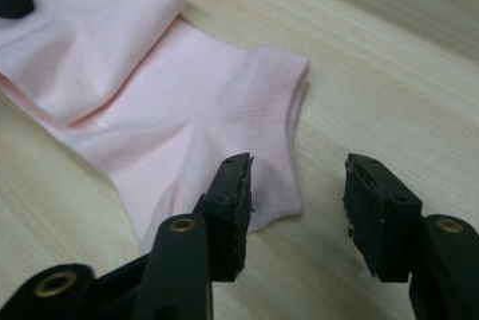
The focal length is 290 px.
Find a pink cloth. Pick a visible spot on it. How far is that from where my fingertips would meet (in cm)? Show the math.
Where the fingertips would meet: pixel (296, 176), depth: about 11.2 cm
Pink cloth: pixel (161, 102), depth: about 13.3 cm
Ahead = object depth - fingertip depth = 13.3 - 11.2 = 2.1 cm
Right of the fingertips: about -6.0 cm
Down from the fingertips: about -3.2 cm
Distance = sqrt(ahead^2 + right^2 + down^2) = sqrt(2.1^2 + (-6.0)^2 + (-3.2)^2) = 7.1 cm
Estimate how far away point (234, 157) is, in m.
0.092
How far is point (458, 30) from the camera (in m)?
0.130
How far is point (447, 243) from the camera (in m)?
0.060
